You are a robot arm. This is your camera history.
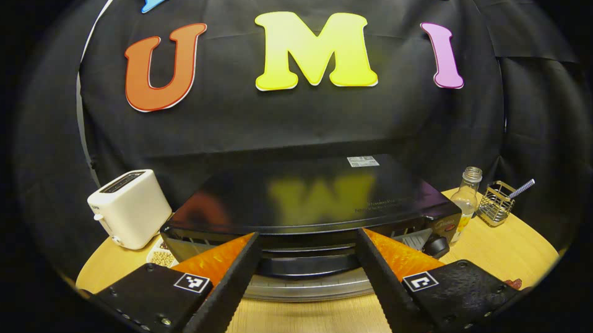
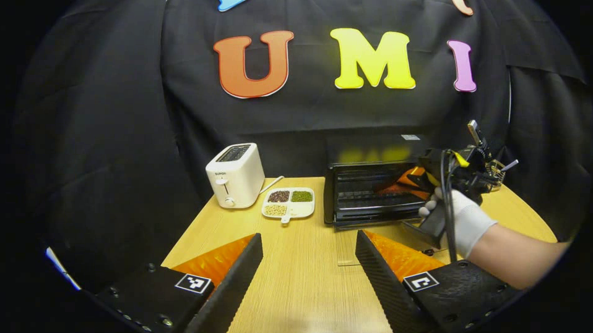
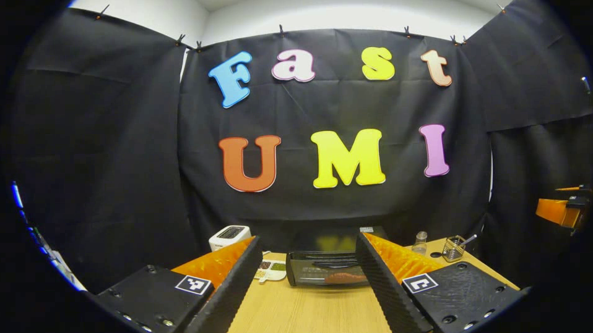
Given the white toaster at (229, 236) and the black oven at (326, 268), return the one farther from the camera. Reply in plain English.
The white toaster.
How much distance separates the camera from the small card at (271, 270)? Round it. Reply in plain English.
0.65 m, roughly.
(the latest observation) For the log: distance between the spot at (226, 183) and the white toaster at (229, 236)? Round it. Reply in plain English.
My estimate is 0.30 m.
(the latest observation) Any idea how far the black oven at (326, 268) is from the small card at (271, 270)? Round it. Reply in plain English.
Approximately 0.26 m.
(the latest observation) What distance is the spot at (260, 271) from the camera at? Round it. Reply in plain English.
0.65 m from the camera.
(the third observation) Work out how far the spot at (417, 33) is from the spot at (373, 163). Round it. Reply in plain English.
It comes to 0.98 m.
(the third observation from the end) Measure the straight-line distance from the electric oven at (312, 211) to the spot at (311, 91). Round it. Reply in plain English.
I get 0.39 m.
